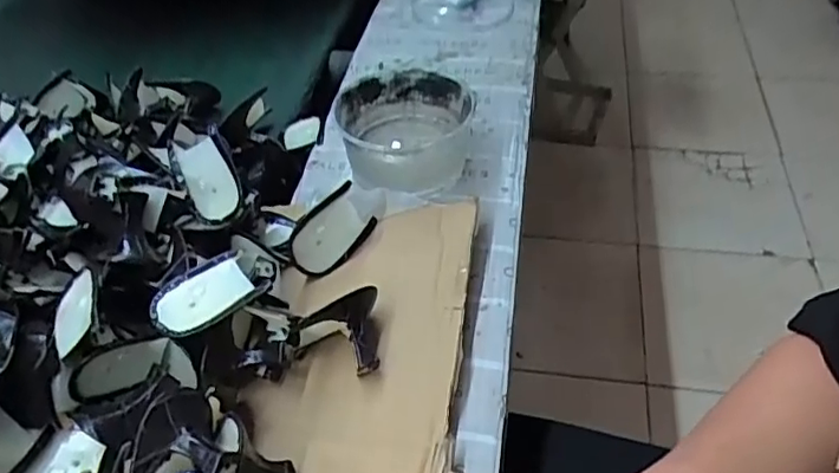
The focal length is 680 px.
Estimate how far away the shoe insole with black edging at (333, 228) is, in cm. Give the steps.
Endpoints: (301, 272), (371, 214)
Real size ~ 6.7 cm
Size in pixels = sqrt((371 - 301)**2 + (272 - 214)**2) = 91 px
Depth = focal length * real size / size in pixels = 680 * 6.7 / 91 = 50.1 cm
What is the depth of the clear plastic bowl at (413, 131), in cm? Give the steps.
Endpoints: (334, 111), (474, 111)
Real size ~ 11.5 cm
Size in pixels = 474 - 334 = 140 px
Depth = focal length * real size / size in pixels = 680 * 11.5 / 140 = 55.9 cm
